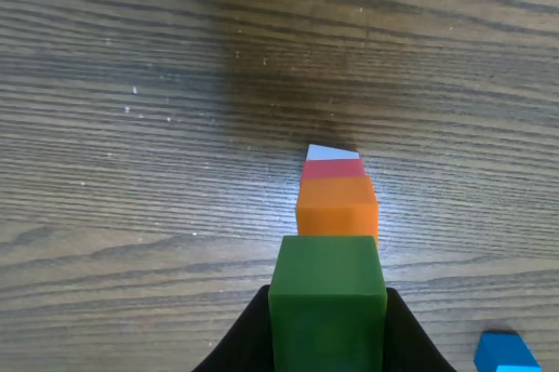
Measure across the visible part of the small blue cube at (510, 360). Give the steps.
Real size: about 3.6 cm
Opposite edges: (474, 360), (535, 360)
Size in pixels = 535 - 474 = 61 px
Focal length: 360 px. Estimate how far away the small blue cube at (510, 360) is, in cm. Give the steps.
Depth = focal length * real size / size in pixels = 360 * 3.6 / 61 = 21.2 cm
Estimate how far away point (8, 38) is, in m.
0.16
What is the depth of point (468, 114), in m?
0.17
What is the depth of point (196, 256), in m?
0.21
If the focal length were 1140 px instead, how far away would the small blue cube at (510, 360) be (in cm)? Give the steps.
Depth = focal length * real size / size in pixels = 1140 * 3.6 / 61 = 67.3 cm
